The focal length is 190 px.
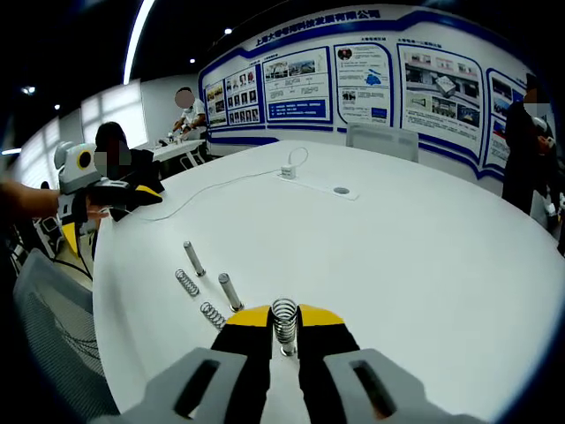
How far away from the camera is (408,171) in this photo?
0.595 m

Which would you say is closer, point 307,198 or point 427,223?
point 427,223

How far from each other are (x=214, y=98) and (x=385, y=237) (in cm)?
440.0

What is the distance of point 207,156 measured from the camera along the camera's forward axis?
247.5cm

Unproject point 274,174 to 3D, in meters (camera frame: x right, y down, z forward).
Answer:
(-0.038, -0.142, 0.586)

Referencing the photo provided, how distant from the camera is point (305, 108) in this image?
215.2 cm

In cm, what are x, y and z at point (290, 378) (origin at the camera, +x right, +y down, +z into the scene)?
(0.5, 14.8, 12.6)

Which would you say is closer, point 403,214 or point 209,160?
point 403,214

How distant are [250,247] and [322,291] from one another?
5.36 inches

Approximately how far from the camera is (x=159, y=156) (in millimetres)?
1659

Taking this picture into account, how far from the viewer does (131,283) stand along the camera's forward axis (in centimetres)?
21.8

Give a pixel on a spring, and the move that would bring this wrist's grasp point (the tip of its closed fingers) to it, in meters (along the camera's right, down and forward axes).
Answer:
(282, 319), offset (-0.006, 0.003, -0.018)

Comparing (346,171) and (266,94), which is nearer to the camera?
(346,171)

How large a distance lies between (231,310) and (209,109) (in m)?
4.687

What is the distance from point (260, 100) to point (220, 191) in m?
2.758

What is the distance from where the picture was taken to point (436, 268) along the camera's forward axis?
0.213 meters

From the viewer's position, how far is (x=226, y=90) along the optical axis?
2.933m

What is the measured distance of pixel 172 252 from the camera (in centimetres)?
28.7
